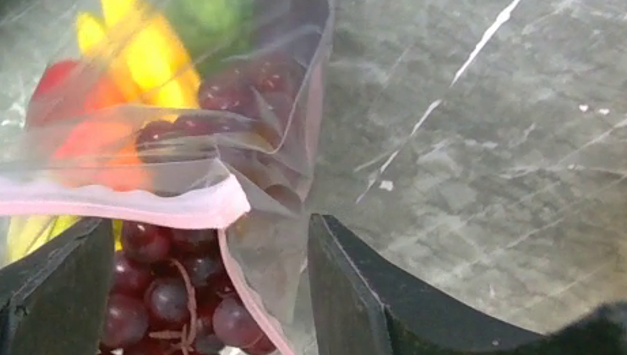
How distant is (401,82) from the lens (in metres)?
0.389

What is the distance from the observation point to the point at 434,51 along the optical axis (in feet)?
1.270

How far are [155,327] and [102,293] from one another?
90 mm

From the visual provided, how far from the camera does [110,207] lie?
13.4 centimetres

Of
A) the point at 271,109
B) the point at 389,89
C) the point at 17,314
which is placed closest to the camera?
the point at 17,314

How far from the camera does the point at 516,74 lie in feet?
1.233

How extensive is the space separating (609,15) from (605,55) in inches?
0.95

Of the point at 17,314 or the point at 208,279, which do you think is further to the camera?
the point at 208,279

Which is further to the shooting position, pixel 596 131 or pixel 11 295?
pixel 596 131

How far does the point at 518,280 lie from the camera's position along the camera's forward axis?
1.195 ft

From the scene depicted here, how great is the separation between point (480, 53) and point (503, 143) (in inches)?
2.29

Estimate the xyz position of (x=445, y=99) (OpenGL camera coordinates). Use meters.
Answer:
(0.081, 0.049, -0.383)

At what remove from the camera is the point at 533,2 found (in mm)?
378

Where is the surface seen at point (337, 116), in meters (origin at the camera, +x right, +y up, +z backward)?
(0.015, 0.041, -0.395)

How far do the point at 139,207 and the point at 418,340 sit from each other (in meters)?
0.088

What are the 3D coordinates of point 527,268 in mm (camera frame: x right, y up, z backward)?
(122, -52, -364)

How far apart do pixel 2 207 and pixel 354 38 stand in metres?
0.307

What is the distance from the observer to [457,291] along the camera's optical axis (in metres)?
0.370

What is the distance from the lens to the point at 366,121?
39.1 centimetres

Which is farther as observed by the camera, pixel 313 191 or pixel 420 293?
pixel 313 191

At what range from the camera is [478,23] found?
383 millimetres

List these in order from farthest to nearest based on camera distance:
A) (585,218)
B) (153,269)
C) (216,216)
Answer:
1. (585,218)
2. (153,269)
3. (216,216)

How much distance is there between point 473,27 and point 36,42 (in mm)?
332
